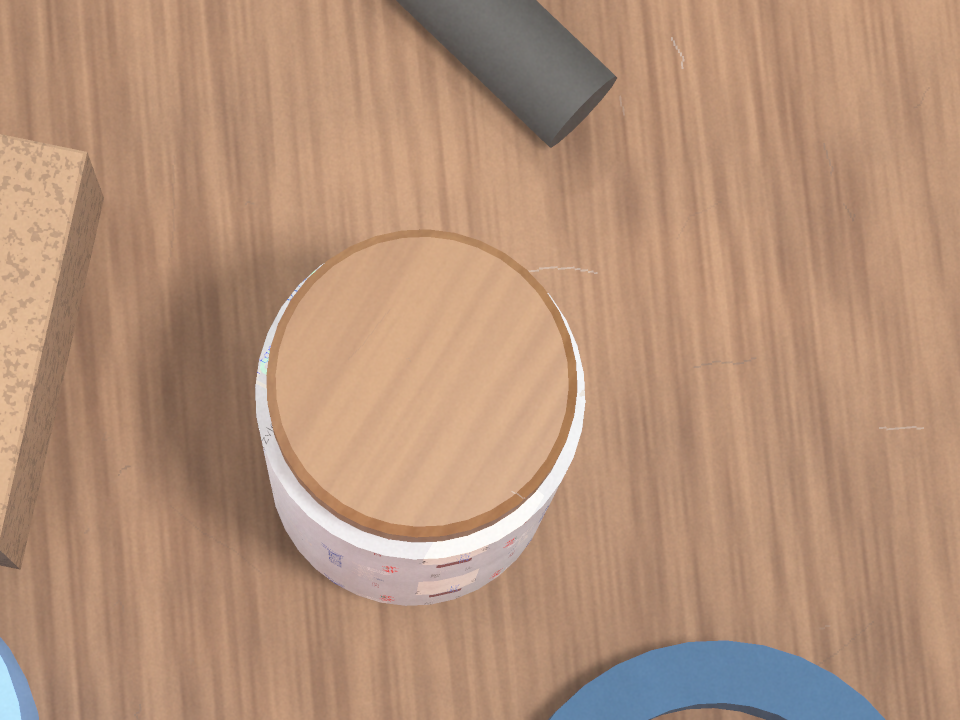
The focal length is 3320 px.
Looking through the camera, the jar at x=417, y=414 is about sixty-nine centimetres away.
The point at x=815, y=285 sits eighty-four centimetres from the camera.
Going straight from the jar at x=417, y=414 to the point at x=48, y=379 covers fifteen centimetres.
From where the picture was taken, the point at x=54, y=149 is about seventy-nine centimetres away.
From the lens, the point at x=956, y=529 is about eighty-four centimetres away.
The depth at the point at x=48, y=379 is eighty centimetres.
The camera's distance to the point at x=703, y=330 comes out to eighty-four centimetres.
